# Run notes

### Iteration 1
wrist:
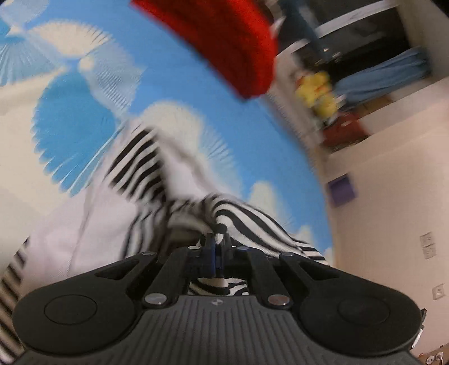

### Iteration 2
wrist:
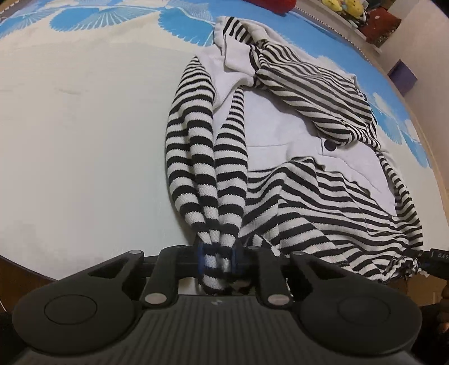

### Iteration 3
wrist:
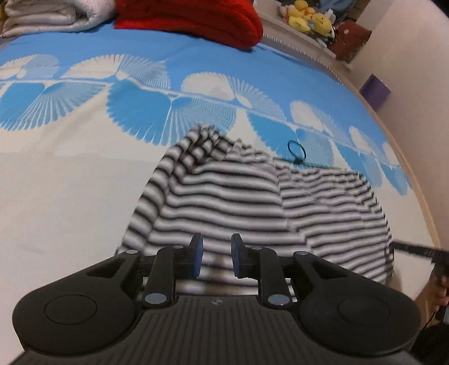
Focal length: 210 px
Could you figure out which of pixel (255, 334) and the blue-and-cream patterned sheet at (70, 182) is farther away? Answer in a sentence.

Depth comparison of pixel (255, 334) and the blue-and-cream patterned sheet at (70, 182): the farther is the blue-and-cream patterned sheet at (70, 182).

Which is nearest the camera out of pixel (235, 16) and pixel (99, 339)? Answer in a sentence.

Comparing pixel (235, 16) with pixel (99, 339), the nearer to the camera is pixel (99, 339).

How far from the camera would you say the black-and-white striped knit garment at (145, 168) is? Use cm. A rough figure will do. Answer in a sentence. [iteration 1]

The estimated depth of the black-and-white striped knit garment at (145, 168) from the camera is 26 cm.

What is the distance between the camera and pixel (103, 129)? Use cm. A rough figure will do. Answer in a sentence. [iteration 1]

The camera sees pixel (103, 129) at a depth of 25 cm.

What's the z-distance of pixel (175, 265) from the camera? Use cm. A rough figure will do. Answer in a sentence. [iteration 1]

The camera is separated from pixel (175, 265) by 8 cm.

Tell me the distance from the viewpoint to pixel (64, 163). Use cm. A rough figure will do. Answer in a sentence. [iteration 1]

From the lens, pixel (64, 163) is about 19 cm away.

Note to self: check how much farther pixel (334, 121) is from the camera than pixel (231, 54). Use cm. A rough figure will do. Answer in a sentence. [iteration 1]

Relative to the camera, pixel (334, 121) is deeper than pixel (231, 54) by 81 cm.

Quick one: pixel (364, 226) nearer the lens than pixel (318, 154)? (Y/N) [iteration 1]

Y.

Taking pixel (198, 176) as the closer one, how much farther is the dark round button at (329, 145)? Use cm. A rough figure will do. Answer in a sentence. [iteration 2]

The extra depth of the dark round button at (329, 145) over pixel (198, 176) is 12 cm.

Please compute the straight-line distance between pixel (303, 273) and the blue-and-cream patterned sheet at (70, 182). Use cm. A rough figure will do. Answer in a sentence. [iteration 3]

Going straight from pixel (303, 273) to the blue-and-cream patterned sheet at (70, 182) covers 28 cm.

